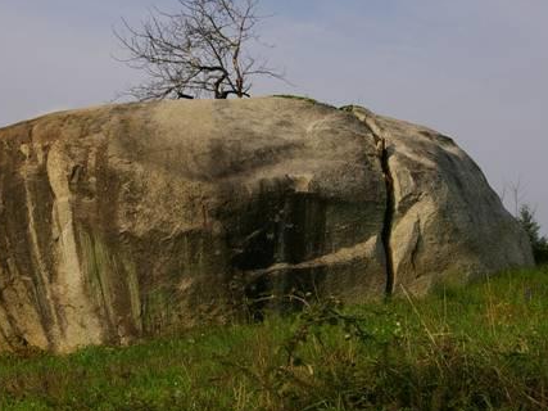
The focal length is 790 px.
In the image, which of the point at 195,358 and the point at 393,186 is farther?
the point at 393,186

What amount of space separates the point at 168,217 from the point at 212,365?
4.03 meters

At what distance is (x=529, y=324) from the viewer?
26.1 feet

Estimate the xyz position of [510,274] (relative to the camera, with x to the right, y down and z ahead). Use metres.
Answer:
(3.78, 1.10, 12.90)

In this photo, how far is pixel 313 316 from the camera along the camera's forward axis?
607 cm

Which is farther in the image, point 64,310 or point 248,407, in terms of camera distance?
point 64,310

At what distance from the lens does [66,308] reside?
12057mm

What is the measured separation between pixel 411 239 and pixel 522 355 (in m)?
6.31

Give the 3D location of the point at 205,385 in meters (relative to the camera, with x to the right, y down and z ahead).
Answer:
(-0.57, 1.51, 6.60)

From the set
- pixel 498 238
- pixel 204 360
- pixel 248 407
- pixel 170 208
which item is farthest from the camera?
pixel 498 238

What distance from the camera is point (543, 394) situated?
223 inches

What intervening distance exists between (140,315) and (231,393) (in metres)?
5.64

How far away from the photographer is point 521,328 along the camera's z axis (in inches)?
315

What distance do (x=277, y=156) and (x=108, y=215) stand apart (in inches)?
108

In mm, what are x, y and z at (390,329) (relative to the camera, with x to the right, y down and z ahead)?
(1248, 1326, 8553)

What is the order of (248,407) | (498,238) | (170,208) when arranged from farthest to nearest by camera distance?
(498,238) > (170,208) > (248,407)

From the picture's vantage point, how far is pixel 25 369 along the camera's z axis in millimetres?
10225

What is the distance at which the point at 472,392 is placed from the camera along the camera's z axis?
564cm

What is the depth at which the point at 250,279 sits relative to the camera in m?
11.7

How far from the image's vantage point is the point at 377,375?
5.74 metres

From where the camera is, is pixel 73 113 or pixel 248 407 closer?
pixel 248 407

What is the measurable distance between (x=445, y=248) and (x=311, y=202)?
234 cm

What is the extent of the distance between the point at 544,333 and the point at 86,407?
447 centimetres
